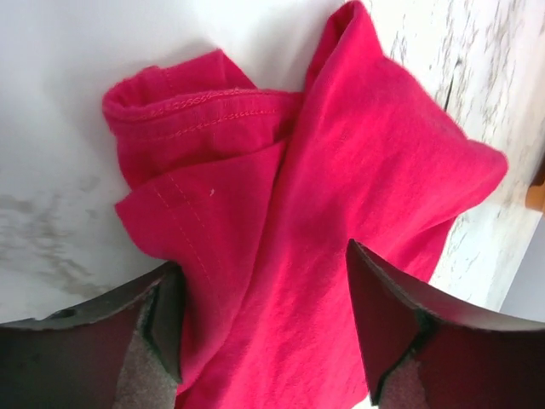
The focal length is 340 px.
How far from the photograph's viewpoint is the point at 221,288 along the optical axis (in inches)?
4.68

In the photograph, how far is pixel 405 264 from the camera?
218 mm

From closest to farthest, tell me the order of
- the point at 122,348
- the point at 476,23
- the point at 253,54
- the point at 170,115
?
1. the point at 122,348
2. the point at 170,115
3. the point at 253,54
4. the point at 476,23

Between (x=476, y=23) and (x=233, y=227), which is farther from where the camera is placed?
(x=476, y=23)

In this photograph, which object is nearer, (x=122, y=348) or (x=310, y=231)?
(x=122, y=348)

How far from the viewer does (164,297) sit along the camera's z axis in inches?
3.66

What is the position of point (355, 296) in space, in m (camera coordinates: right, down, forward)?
(0.029, 0.034, 0.123)

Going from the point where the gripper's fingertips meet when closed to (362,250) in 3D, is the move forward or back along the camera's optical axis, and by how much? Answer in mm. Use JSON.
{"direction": "back", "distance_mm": 27}

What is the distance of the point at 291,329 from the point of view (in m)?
0.16

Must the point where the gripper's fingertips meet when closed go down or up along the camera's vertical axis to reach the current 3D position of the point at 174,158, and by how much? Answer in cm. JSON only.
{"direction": "up", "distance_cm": 3.4}

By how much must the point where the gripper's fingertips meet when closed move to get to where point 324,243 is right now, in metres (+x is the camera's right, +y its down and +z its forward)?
(0.023, -0.002, 0.002)

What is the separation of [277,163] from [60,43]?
0.07 m

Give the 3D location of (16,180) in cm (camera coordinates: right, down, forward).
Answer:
(-7.8, -0.8, 9.8)

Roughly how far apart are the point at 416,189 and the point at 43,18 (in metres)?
0.16

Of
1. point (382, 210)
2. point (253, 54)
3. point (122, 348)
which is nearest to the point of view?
point (122, 348)

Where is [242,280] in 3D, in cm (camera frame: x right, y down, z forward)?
(-1.3, 2.8, 12.3)

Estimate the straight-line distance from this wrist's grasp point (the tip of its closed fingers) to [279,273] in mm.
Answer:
12

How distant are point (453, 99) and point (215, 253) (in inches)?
8.82

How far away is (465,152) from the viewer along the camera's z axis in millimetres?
176

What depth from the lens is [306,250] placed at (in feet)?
0.49

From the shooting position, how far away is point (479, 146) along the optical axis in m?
0.19

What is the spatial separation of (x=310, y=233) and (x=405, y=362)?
0.253 ft

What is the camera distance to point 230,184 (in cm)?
11.6

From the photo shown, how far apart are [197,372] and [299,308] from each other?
0.06m

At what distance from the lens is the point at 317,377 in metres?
0.19

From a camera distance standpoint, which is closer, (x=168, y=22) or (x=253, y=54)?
(x=168, y=22)

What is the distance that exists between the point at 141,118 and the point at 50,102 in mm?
27
